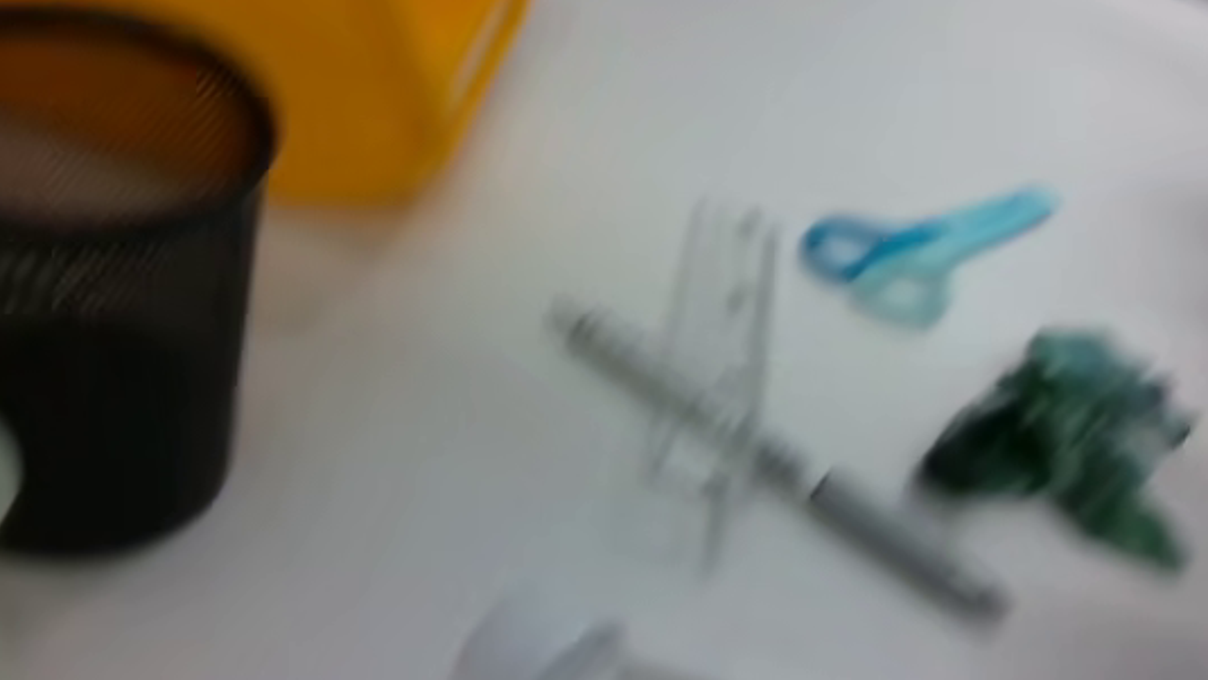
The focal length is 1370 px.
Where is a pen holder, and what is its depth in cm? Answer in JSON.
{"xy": [55, 263], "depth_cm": 25.6}
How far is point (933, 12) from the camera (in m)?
0.639
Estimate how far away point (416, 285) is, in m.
0.416
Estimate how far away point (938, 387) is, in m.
0.430
